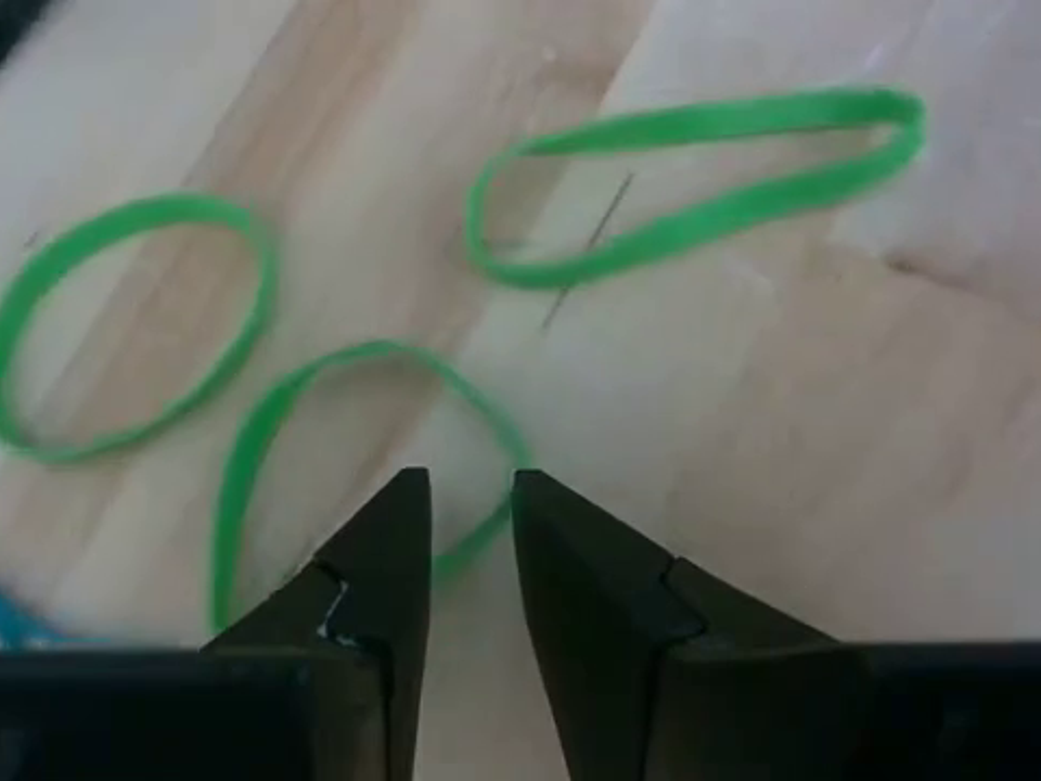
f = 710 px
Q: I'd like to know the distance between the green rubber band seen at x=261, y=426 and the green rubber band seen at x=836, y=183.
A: 0.109 m
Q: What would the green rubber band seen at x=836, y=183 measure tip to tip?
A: 0.083 m
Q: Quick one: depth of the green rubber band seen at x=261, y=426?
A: 0.128 m
